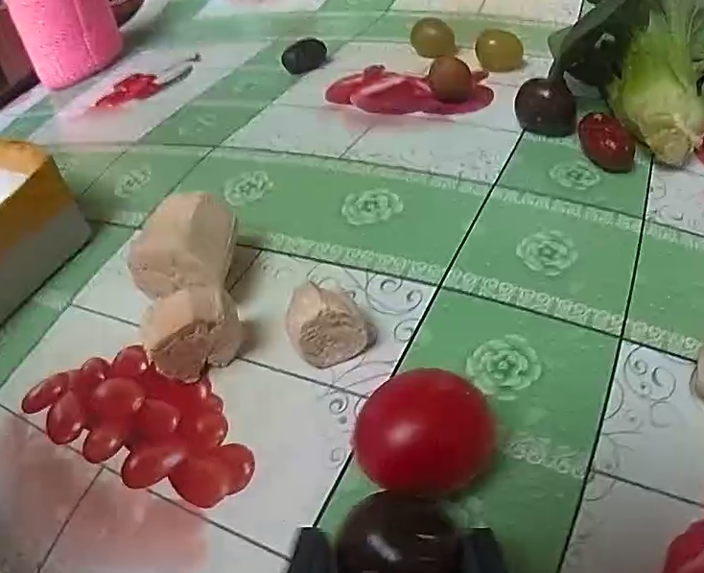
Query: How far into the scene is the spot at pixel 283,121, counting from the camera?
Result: ~288 mm
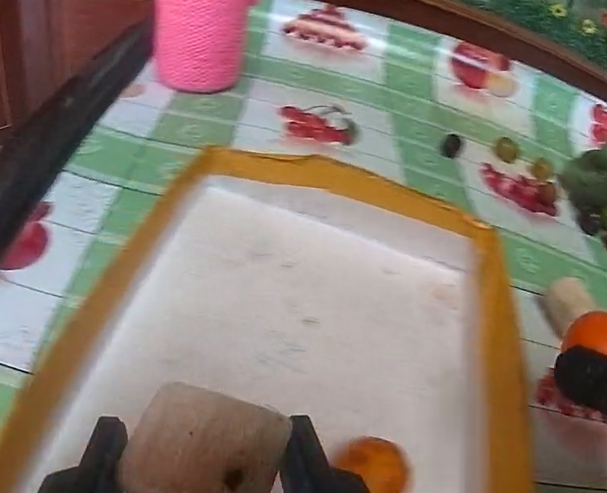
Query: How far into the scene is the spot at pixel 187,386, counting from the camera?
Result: ~102 mm
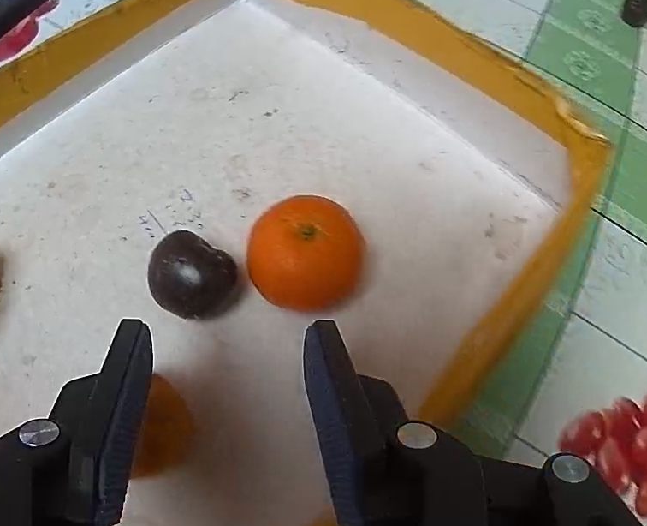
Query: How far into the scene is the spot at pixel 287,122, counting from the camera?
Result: ~200 mm
